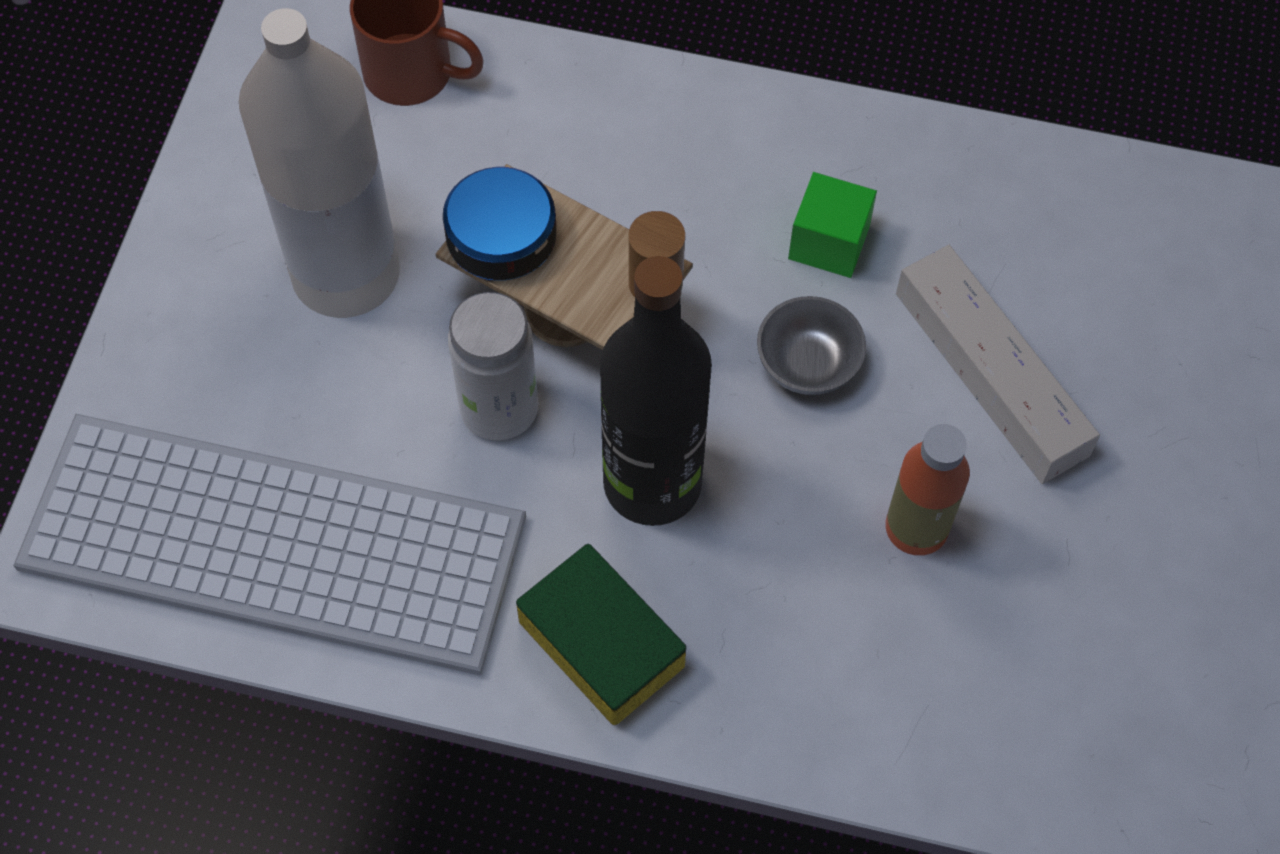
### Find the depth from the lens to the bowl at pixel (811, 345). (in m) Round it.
1.5

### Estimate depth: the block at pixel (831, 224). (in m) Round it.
1.5

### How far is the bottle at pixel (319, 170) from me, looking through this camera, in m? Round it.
1.4

